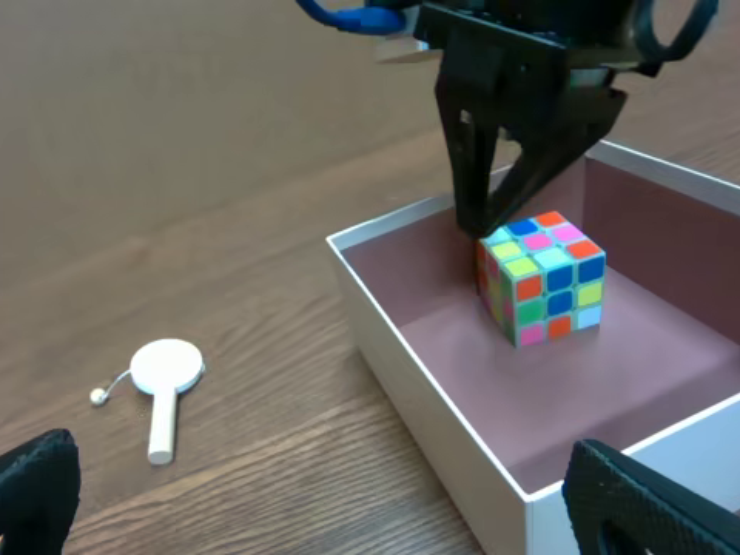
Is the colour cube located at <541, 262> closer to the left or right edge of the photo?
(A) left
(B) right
B
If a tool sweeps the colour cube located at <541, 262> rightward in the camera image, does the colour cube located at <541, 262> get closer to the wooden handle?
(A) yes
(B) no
B
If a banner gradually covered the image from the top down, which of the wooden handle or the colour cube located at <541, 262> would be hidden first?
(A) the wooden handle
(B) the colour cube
B
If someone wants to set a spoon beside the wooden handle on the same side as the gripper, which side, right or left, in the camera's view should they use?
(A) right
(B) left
A
